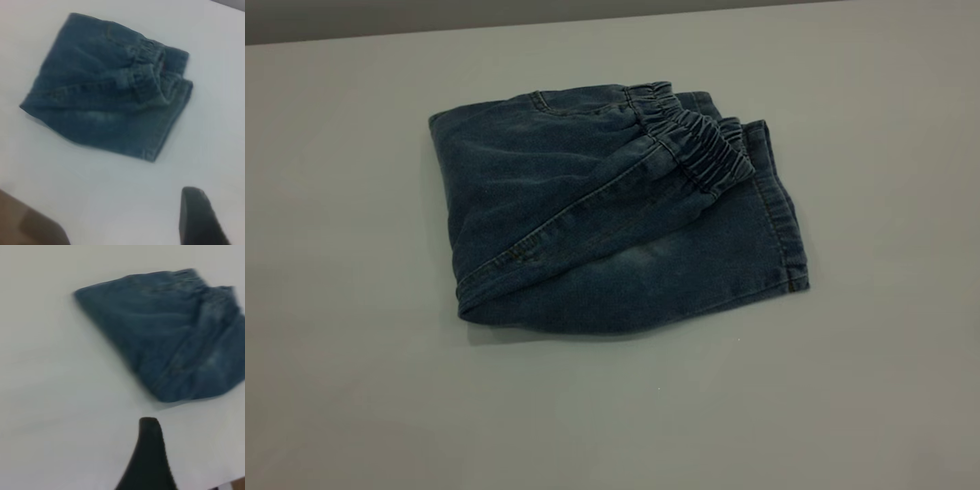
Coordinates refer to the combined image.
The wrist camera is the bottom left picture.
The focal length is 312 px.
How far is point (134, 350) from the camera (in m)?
0.53
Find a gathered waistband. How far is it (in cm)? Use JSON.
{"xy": [211, 298], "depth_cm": 59.3}
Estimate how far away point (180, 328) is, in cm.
56.1
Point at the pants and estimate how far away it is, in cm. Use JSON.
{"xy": [176, 336], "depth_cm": 55.3}
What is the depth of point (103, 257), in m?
0.63
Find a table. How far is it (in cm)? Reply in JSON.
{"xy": [22, 373], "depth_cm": 49.3}
